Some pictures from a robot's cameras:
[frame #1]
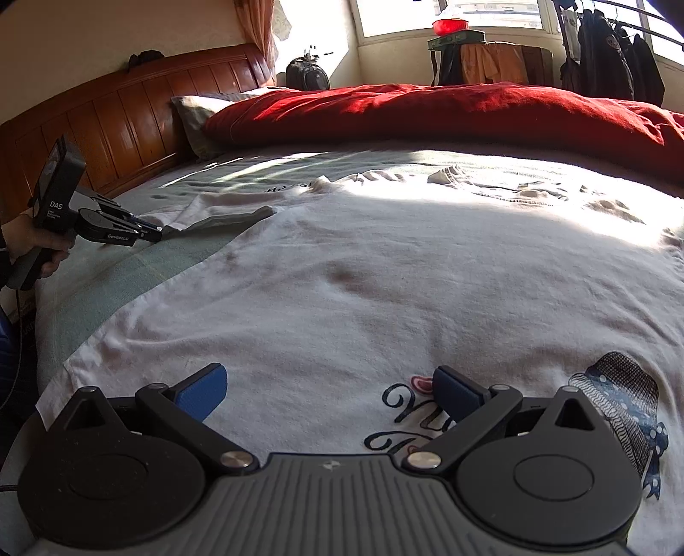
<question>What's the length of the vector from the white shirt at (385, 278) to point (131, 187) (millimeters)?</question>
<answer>1307mm.</answer>
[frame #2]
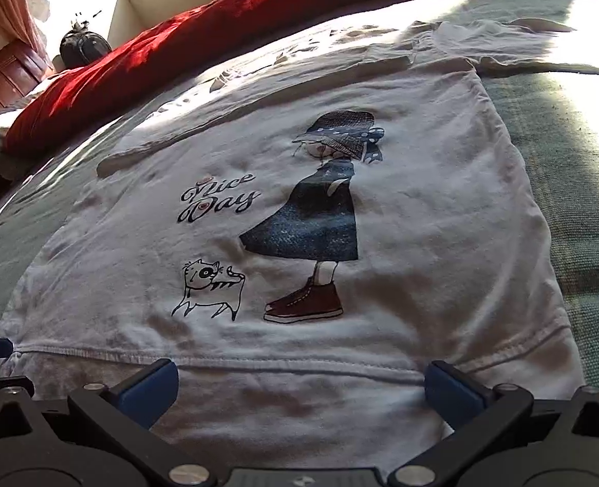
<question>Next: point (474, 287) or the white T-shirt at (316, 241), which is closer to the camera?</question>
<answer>Point (474, 287).</answer>
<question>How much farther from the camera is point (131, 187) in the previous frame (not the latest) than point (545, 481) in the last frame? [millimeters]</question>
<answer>1047mm.</answer>
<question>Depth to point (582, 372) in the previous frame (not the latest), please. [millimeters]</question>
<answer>120mm.</answer>
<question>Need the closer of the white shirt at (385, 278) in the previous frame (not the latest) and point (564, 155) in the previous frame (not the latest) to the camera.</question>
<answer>The white shirt at (385, 278) in the previous frame (not the latest).</answer>
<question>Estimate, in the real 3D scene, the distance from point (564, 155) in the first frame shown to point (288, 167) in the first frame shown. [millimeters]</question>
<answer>553mm.</answer>
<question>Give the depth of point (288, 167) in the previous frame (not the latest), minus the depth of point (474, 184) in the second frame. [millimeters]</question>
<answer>427mm.</answer>
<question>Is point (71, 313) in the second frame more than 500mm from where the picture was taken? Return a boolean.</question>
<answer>False</answer>
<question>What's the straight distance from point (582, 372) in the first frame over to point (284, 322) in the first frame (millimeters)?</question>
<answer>175mm.</answer>
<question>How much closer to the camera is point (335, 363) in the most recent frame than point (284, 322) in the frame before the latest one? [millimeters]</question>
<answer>45mm.</answer>
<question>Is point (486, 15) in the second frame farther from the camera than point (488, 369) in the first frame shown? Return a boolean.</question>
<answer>True</answer>
